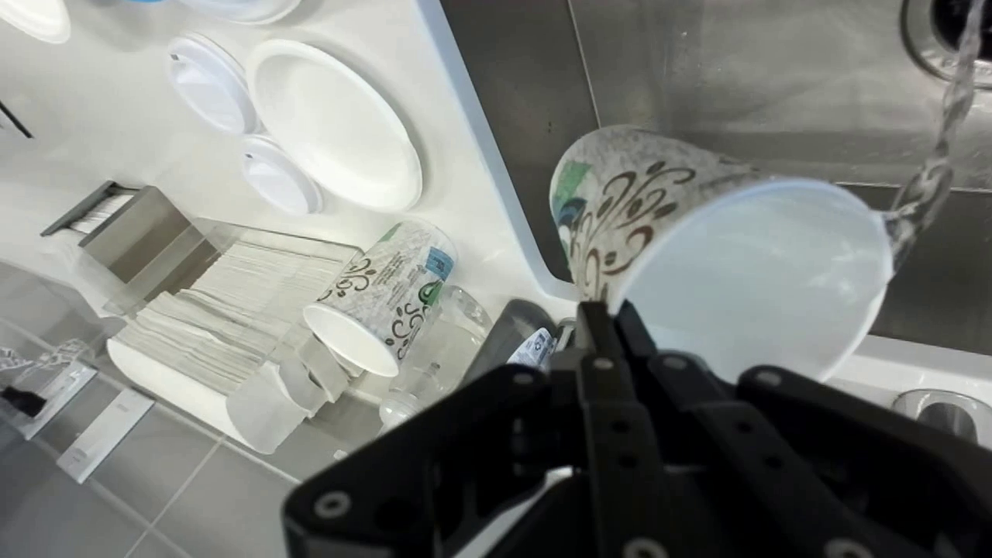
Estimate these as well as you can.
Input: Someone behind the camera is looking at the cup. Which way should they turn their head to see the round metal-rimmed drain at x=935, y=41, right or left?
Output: right
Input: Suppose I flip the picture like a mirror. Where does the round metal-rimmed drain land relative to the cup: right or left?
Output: left
